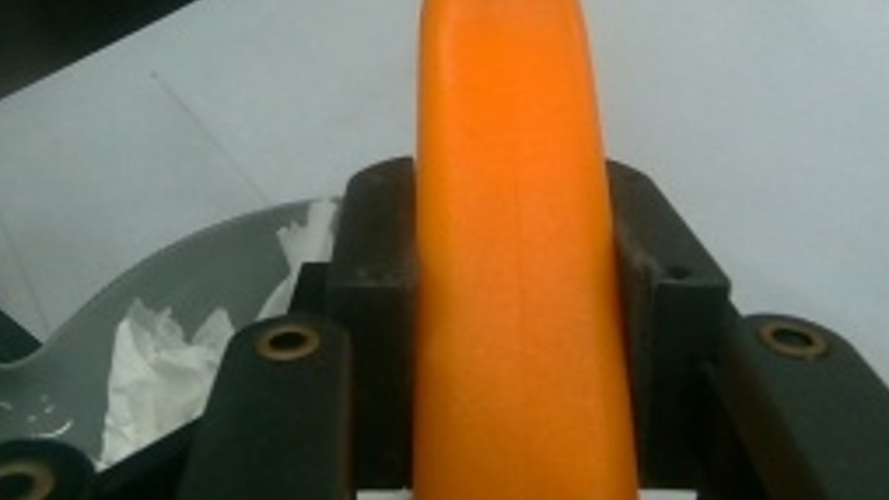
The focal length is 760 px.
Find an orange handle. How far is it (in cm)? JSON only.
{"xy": [523, 473], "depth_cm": 7.3}
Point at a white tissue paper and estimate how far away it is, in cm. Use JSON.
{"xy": [166, 365], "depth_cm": 23.4}
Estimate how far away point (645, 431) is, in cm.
7.9
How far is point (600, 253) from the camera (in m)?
0.084
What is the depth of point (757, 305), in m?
0.227
